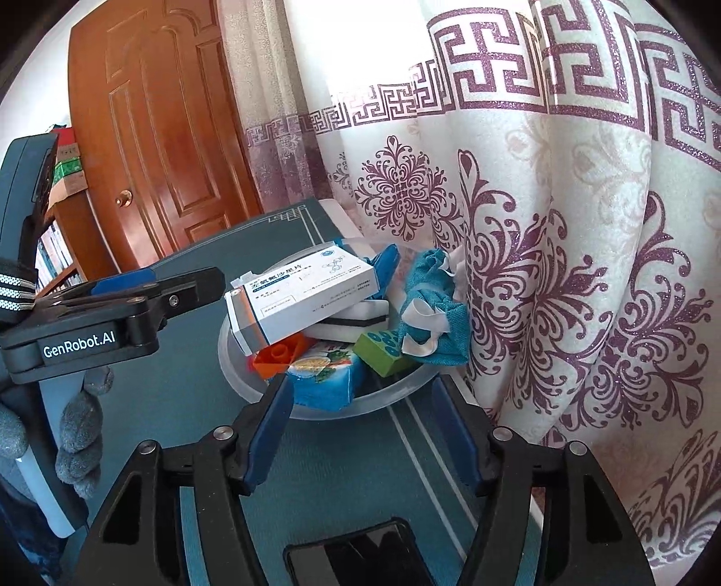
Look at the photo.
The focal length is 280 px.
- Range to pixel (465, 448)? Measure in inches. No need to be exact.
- 3 inches.
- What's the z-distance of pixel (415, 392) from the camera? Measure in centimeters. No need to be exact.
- 20 centimeters.
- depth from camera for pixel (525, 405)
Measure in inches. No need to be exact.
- 5 inches.
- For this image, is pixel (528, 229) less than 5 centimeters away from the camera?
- No.
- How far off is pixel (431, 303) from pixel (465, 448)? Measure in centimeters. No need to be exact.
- 10 centimeters.
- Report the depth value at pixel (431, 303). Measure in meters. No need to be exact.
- 0.17 meters.
